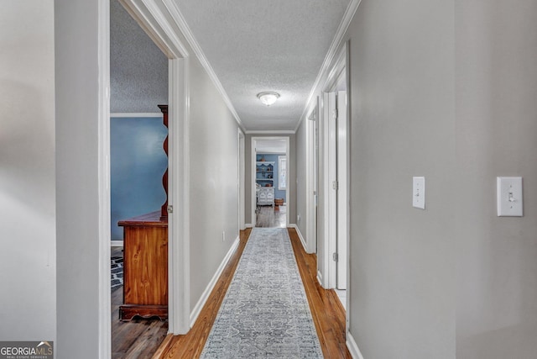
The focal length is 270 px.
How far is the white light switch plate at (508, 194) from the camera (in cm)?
74.2
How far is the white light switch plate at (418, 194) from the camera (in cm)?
95.5
